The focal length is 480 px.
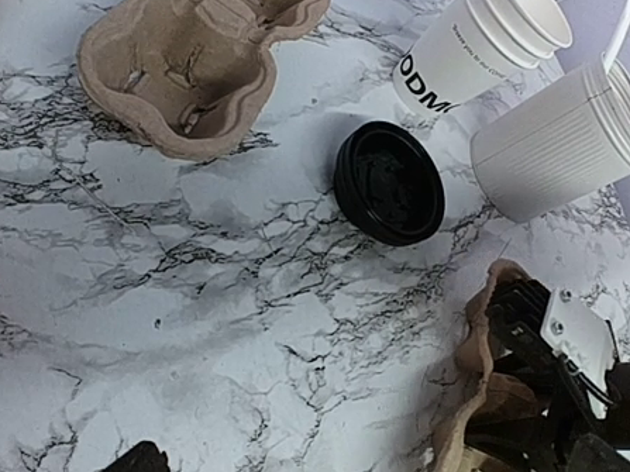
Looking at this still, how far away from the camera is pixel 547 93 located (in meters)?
0.361

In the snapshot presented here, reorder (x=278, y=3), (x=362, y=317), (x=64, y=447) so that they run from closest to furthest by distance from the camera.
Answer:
(x=64, y=447) → (x=362, y=317) → (x=278, y=3)

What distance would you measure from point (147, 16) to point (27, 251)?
0.147 m

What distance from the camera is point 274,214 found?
0.298 metres

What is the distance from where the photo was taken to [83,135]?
0.818 feet

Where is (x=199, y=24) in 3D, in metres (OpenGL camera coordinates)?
(-0.072, 0.126, -0.263)

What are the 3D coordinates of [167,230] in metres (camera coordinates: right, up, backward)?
(-0.083, 0.003, -0.259)

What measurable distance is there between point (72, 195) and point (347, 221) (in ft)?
0.587

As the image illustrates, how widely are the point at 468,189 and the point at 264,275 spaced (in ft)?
0.726

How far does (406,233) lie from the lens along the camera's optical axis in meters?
0.314

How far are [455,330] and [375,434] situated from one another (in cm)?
10.8

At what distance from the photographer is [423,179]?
1.145ft

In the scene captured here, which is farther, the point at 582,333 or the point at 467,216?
the point at 467,216

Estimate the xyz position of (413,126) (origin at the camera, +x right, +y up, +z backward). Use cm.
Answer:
(8.5, 9.6, -39.9)

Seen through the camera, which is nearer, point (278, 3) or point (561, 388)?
point (561, 388)

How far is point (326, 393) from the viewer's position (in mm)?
274

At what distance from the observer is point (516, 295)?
0.226 metres

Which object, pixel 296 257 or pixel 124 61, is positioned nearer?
pixel 124 61

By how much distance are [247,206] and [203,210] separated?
0.094 ft

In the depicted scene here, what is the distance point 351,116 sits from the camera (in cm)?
36.3

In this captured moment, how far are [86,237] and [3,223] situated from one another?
0.153 ft

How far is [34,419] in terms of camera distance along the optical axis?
0.624 feet

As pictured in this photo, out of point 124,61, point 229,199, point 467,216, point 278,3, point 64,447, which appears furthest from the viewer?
point 467,216
